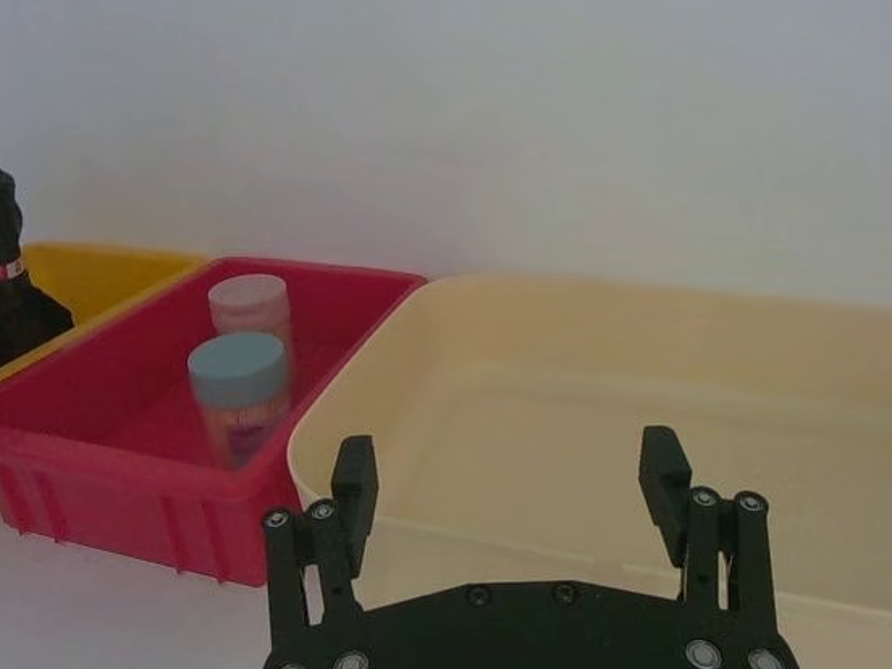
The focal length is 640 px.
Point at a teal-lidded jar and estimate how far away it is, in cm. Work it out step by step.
Location: (241, 367)
Endpoints: (202, 411), (288, 379)
Size in the image = √((288 - 202)² + (411 - 379)²) = 92 px
True size ≈ 4.7 cm
Depth = focal length × true size / size in the image = 640 × 4.7 / 92 = 32.7 cm
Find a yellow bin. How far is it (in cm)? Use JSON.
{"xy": [97, 278], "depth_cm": 52.6}
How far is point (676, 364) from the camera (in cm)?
43.9
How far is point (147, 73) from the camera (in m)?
0.47
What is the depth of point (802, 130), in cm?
37.7
